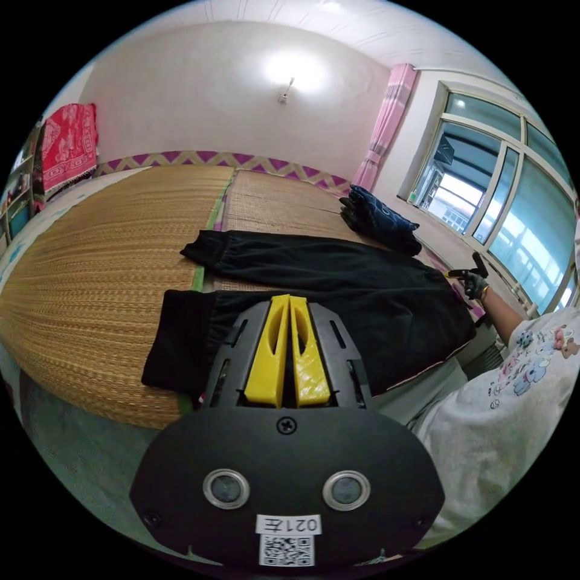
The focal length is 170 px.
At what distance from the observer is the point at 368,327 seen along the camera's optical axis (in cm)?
31.7

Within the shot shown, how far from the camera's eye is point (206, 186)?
73.8 centimetres

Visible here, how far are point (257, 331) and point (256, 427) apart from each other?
51 millimetres

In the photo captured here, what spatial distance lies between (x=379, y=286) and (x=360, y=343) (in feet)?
0.707

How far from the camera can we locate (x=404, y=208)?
149.9cm

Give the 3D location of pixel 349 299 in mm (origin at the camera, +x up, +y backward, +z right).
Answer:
(-11, -357, 121)

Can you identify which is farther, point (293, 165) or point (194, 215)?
point (293, 165)

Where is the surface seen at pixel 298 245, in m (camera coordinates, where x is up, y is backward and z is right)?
(0.135, -0.463, 0.014)

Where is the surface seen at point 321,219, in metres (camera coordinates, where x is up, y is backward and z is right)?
(0.373, -0.792, 0.140)

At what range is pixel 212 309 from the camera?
24.3 centimetres

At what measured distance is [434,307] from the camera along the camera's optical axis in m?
0.439

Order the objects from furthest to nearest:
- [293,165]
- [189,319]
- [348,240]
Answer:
[293,165] > [348,240] > [189,319]

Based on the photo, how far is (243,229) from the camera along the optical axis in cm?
49.7

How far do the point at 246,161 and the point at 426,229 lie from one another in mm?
2137

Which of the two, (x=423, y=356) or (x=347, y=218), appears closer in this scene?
(x=423, y=356)

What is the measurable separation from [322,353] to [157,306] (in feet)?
0.909

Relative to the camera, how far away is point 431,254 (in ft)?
3.864

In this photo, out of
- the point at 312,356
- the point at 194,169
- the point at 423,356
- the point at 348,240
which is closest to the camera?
the point at 312,356

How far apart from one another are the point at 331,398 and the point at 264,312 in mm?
63

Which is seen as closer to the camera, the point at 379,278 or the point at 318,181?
the point at 379,278

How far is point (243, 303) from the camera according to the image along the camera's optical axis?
0.864 ft

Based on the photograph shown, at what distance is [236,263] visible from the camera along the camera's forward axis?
1.132 ft

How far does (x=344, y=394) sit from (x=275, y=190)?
127.3 cm
